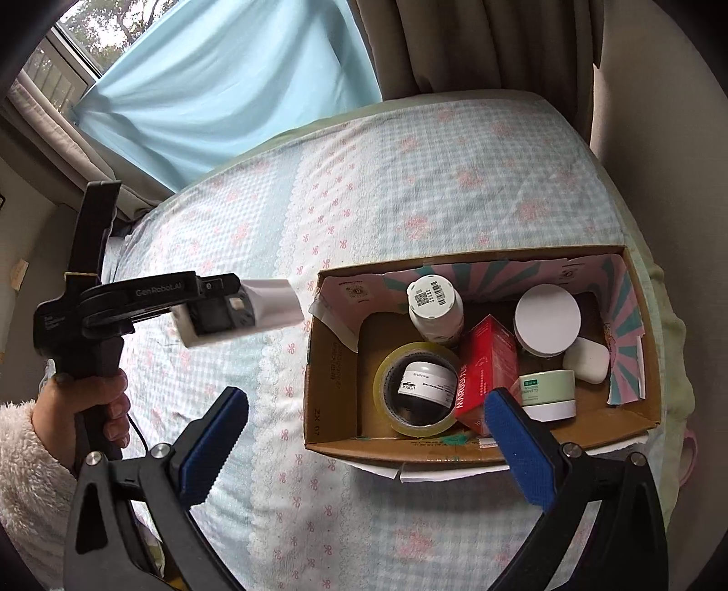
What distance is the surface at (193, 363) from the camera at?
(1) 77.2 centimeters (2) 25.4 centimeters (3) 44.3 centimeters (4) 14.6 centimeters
(3) 44.3 centimeters
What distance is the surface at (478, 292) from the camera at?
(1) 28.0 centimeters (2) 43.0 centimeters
(1) 28.0 centimeters
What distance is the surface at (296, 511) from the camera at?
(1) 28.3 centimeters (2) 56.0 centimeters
(1) 28.3 centimeters
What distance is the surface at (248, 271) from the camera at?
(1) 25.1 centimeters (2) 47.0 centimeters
(2) 47.0 centimeters
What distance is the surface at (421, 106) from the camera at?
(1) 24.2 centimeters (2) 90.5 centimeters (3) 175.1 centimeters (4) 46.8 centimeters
(4) 46.8 centimeters
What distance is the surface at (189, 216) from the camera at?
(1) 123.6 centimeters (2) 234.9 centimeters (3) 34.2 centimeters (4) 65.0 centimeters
(4) 65.0 centimeters
